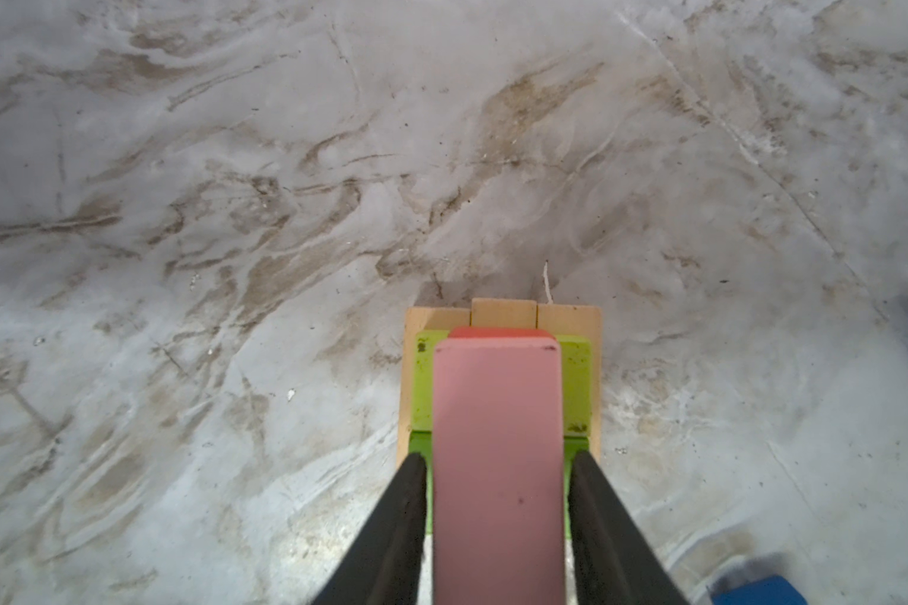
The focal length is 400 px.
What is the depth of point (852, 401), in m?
0.16
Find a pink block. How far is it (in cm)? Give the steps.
Location: (497, 378)
Edges: (433, 471), (563, 470)
Size in the image = sqrt((563 - 433)^2 + (471 - 470)^2) = 130 px
Actual size ≈ 2.8 cm
Distance = focal length * actual size / size in the image = 400 * 2.8 / 130 = 8.6 cm
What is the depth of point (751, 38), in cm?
17.8
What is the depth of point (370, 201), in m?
0.17
